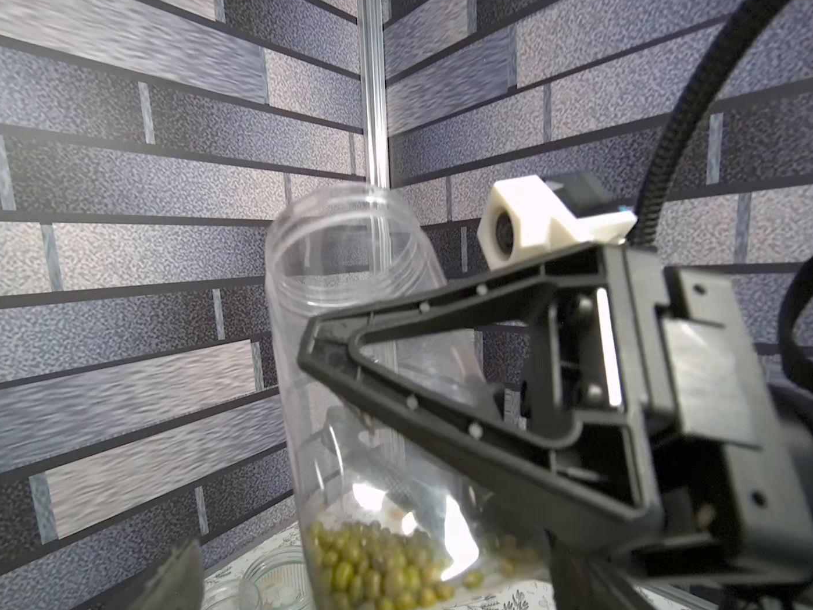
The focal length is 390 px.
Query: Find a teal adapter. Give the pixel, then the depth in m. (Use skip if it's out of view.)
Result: skip
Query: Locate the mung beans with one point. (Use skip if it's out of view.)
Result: [375, 571]
